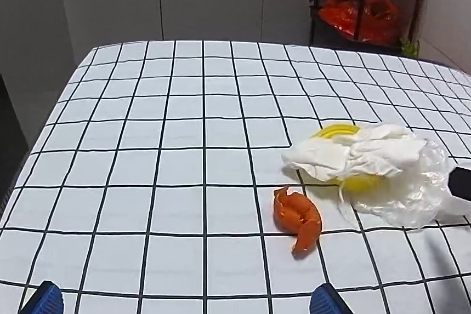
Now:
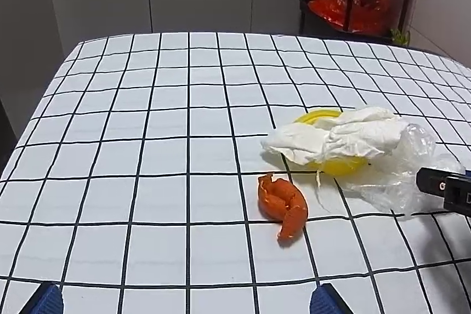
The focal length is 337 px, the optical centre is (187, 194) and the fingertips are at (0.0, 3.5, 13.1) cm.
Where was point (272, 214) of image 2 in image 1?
[287, 227]
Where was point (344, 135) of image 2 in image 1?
[364, 153]
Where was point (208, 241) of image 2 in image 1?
[224, 252]
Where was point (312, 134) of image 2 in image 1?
[332, 150]
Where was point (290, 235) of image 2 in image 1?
[304, 248]
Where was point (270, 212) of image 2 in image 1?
[285, 225]
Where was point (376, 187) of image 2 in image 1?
[391, 203]
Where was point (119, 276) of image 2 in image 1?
[137, 286]
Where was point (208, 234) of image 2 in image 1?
[224, 245]
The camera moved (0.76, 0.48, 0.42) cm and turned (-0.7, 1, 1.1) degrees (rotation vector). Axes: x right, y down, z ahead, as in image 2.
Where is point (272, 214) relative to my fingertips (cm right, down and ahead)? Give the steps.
Same point in image 1: (287, 227)
Lens distortion: small
With the camera's turn undone = (287, 227) rotated by (0.7, -1, -1.1) degrees = (281, 221)
Disparity in x = 281 − 272 = 9 px, too small to triangulate
Depth by eye ≈ 21.6 cm
Right of the camera ≈ 5.6 cm
Down from the camera ≈ 1.4 cm
Offset = (right, down, depth) − fingertips = (5.6, 1.4, 21.6) − (0.0, 3.5, 13.1) = (5.6, -2.1, 8.5) cm
Between the fingers? no
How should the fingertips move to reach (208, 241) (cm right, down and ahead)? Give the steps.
Same point in image 1: (224, 252)
Lens distortion: small
With the camera's turn undone = (224, 252) rotated by (0.7, -1, -1.1) degrees = (219, 247)
Disparity in x = 219 − 208 = 11 px
Pixels from centre = 219 − 187 = 32 px
Depth = (focal length × move right − pixels from centre × move ahead) / disparity = (337 × 0.76 − 32 × 0.42) / 11 = (256.12 − 13.44) / 11 = 242.68 / 11 = 22.1 cm
Right of the camera = (x − centre x) × depth / focal length = (208 − 187) × 22.1 / 337 = 1.4 cm
Down from the camera = (y − centre y) × depth / focal length = (241 − 194) × 22.1 / 337 = 3.1 cm
Offset = (right, down, depth) − fingertips = (1.4, 3.1, 22.1) − (0.0, 3.5, 13.1) = (1.4, -0.4, 9.0) cm
Between the fingers? no
